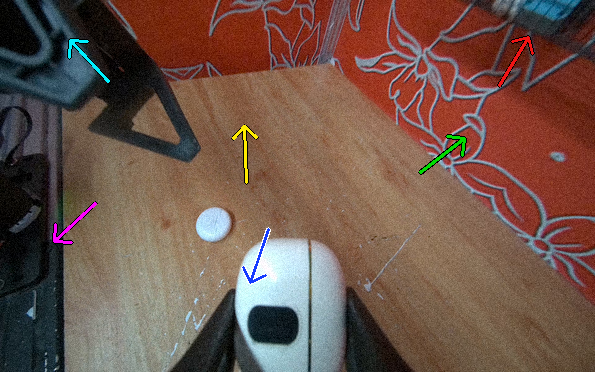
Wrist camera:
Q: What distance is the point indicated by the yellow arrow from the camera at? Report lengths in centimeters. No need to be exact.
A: Looks like 46 cm.
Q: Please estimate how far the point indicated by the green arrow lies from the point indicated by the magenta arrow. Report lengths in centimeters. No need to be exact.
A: Close to 77 cm.
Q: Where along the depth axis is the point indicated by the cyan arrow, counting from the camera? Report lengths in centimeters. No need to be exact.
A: Maybe 6 cm.
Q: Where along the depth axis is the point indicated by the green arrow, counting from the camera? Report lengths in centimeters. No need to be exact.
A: 49 cm or so.
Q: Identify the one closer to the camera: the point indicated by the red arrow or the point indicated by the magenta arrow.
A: It's the point indicated by the magenta arrow.
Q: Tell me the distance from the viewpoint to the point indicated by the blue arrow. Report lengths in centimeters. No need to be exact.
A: 8 cm or so.
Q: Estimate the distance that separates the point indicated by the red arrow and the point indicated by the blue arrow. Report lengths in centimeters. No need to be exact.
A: Somewhere around 59 cm.
